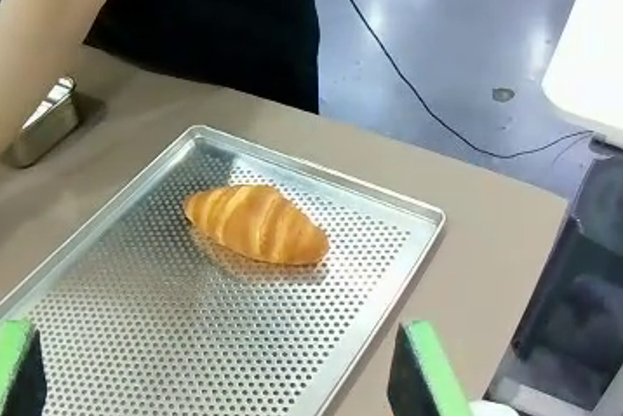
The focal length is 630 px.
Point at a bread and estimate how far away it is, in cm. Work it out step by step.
Pixel: (254, 221)
Edge pixels: (241, 255), (275, 188)
Apparent size = √((275 - 241)² + (255 - 188)²) = 75 px
Actual size ≈ 6.6 cm
Distance = focal length · actual size / apparent size = 630 · 6.6 / 75 = 55.4 cm
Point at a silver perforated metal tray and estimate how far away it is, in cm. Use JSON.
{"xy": [195, 361], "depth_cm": 49.4}
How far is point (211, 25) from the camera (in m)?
0.752
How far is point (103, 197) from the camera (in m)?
0.666
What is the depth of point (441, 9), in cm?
250.7
